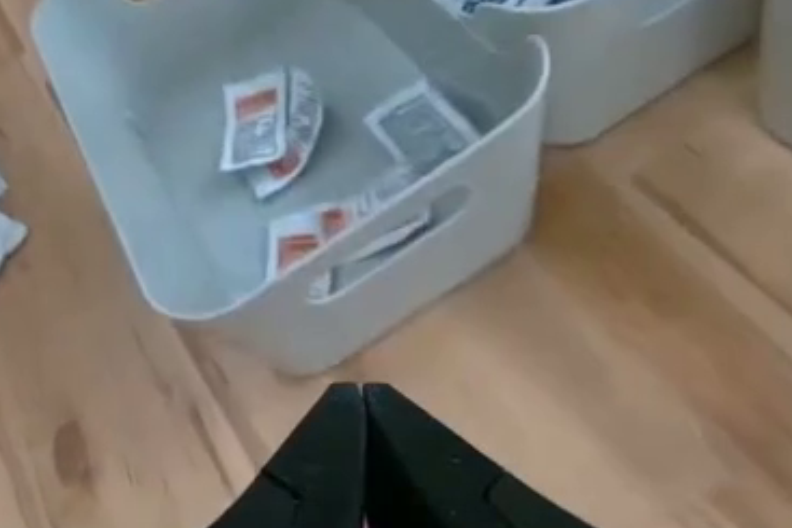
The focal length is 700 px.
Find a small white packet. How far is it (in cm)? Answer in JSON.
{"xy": [272, 177], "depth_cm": 31.0}
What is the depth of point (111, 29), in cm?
32.0
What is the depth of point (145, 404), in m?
0.29
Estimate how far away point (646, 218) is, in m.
0.25
